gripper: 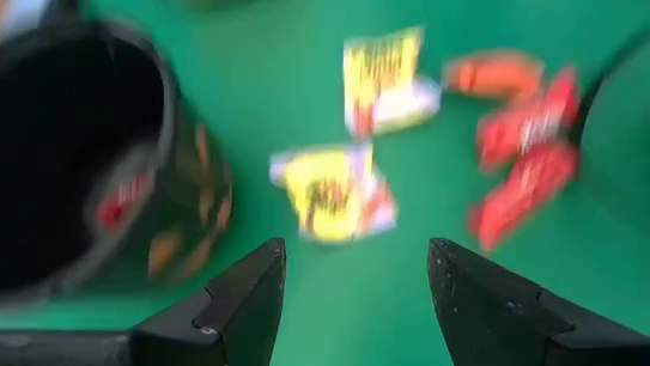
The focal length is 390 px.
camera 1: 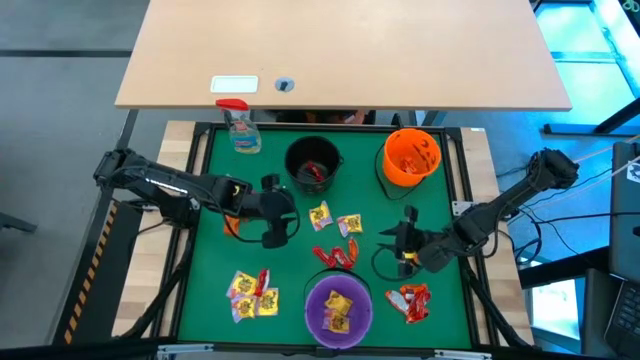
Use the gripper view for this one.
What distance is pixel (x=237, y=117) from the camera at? 34 cm
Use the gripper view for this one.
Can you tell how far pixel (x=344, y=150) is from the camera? 32 cm
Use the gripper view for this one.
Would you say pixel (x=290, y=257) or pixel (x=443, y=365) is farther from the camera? pixel (x=290, y=257)
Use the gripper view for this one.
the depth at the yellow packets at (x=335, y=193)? 29 cm
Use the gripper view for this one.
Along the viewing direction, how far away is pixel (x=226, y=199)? 27 cm
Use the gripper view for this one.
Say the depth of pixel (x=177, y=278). 25 cm
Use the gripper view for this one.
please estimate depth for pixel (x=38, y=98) 26 cm
